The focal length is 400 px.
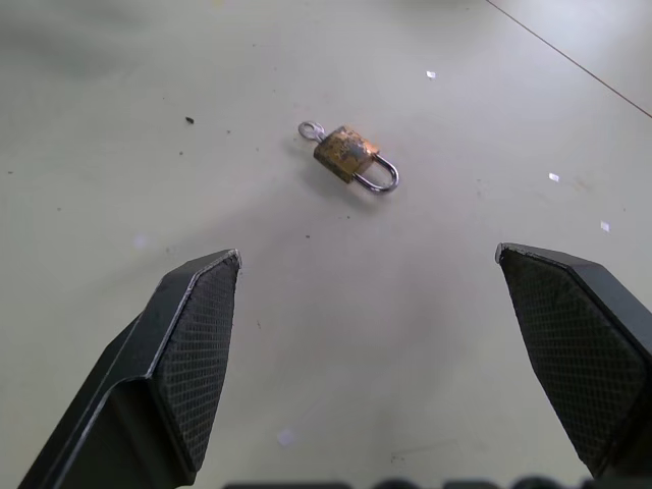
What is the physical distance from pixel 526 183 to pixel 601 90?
118 mm

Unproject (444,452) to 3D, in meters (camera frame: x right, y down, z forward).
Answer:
(0.039, 0.065, 0.125)

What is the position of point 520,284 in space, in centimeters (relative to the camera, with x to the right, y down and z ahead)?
(4.7, 0.9, 9.3)

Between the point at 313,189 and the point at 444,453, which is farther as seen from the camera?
the point at 313,189

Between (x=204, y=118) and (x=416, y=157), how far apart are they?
0.113 m

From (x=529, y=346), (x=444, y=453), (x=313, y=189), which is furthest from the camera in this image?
(x=313, y=189)

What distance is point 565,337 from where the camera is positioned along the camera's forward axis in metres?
0.075

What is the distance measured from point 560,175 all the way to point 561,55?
0.121 meters

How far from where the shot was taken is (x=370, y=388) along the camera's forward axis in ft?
0.446

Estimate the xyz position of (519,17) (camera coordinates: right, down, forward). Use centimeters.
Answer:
(14.8, -17.0, 29.8)

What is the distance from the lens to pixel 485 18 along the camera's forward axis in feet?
0.959

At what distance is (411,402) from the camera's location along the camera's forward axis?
0.133 m

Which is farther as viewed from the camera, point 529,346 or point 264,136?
point 264,136

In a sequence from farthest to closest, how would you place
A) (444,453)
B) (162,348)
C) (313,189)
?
1. (313,189)
2. (444,453)
3. (162,348)

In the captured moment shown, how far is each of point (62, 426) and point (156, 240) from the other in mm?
125

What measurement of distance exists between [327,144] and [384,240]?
5.7 cm

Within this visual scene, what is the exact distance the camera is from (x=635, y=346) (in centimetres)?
6.0

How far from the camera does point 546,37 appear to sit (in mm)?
289

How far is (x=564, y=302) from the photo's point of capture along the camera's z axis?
0.076 meters

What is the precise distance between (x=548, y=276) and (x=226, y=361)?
70 millimetres

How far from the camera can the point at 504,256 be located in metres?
0.102

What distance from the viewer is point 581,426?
0.070 metres

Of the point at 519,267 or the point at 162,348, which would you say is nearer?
the point at 162,348
